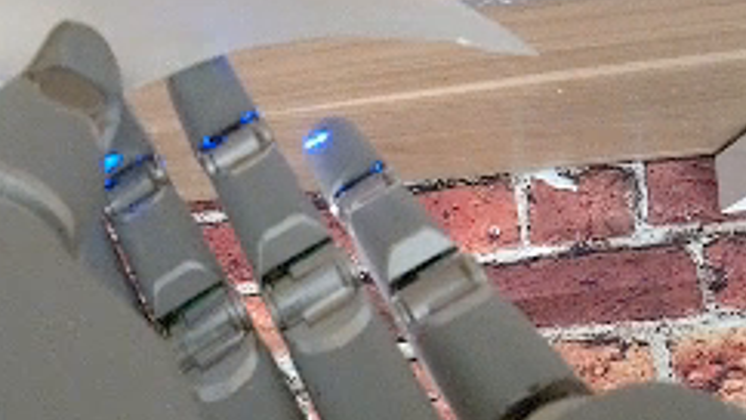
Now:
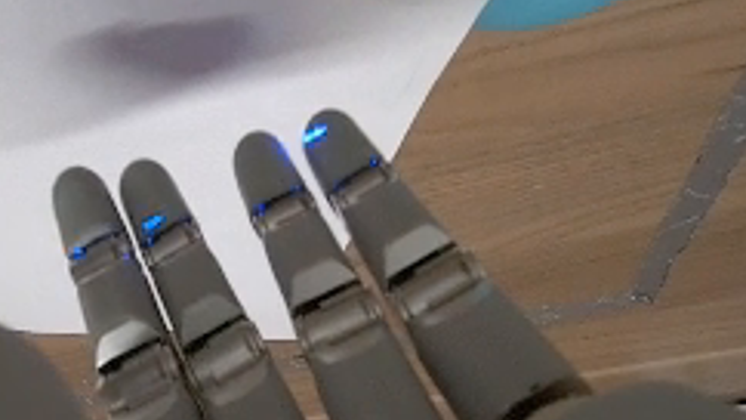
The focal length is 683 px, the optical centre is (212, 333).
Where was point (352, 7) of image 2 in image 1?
out of view
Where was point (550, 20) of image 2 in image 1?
out of view
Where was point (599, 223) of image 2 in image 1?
out of view
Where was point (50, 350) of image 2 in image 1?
out of view
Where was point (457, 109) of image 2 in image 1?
out of view
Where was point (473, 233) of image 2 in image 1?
out of view
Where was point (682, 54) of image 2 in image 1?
out of view
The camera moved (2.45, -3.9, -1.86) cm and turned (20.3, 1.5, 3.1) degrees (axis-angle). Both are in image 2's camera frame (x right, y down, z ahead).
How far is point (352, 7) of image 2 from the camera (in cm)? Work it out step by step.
Same point in image 1: out of view, so can't triangulate
Depth by eye ~ 20.2 cm
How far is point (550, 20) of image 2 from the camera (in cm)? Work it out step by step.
Same point in image 1: out of view, so can't triangulate
Depth by eye ~ 20.8 cm
